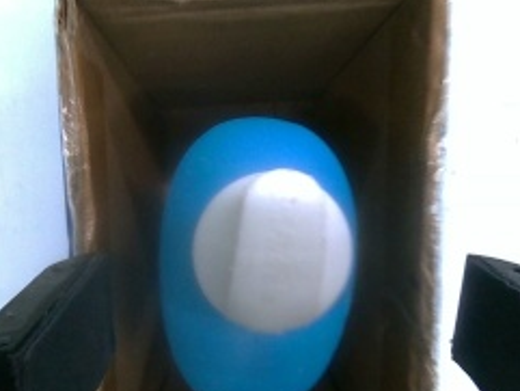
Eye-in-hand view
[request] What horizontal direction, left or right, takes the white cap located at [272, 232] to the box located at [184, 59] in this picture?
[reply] left
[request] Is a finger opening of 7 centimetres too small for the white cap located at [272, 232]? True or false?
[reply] false
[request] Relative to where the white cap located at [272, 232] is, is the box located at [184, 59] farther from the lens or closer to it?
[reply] farther
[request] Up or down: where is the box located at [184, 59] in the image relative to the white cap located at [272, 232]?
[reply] up
